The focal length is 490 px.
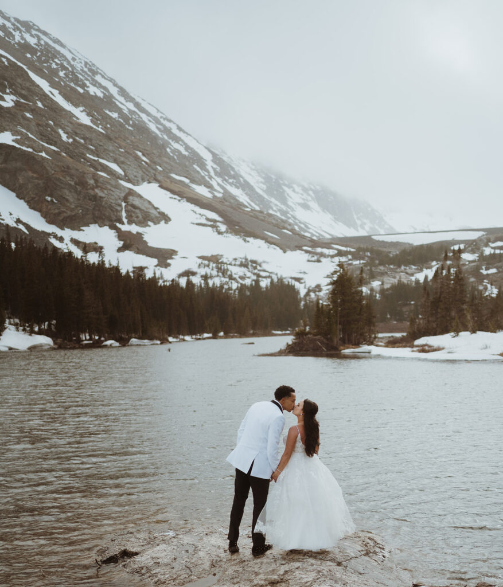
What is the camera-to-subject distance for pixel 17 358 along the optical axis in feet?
190

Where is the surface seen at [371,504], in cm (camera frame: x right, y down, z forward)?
(285, 498, 1166)

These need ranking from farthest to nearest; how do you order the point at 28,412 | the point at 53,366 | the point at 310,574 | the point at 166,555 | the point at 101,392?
1. the point at 53,366
2. the point at 101,392
3. the point at 28,412
4. the point at 166,555
5. the point at 310,574

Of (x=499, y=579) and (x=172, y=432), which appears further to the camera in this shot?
(x=172, y=432)

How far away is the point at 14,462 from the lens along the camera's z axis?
50.2ft

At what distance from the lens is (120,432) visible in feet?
65.5

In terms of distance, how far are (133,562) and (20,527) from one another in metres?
3.36

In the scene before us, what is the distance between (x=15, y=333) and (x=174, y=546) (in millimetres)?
79460

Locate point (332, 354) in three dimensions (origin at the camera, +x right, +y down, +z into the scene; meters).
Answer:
(12.07, 9.05, 73.06)

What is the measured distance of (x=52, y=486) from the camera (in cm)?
1288

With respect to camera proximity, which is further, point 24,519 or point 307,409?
point 24,519

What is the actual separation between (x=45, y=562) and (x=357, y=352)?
226 feet

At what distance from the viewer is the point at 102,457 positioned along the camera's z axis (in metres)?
16.1

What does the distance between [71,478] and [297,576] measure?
8.86 metres

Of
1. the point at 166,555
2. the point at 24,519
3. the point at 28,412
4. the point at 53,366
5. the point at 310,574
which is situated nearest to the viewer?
the point at 310,574

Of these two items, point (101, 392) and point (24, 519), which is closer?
point (24, 519)

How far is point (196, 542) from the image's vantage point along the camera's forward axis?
8898 millimetres

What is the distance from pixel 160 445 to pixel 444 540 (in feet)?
36.0

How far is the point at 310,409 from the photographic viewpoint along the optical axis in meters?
8.09

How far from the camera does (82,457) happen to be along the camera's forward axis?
15992mm

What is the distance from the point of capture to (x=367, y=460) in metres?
15.5

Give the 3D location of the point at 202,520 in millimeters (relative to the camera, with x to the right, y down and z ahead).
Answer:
(-1066, 4901, 10656)

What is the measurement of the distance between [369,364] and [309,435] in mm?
47398
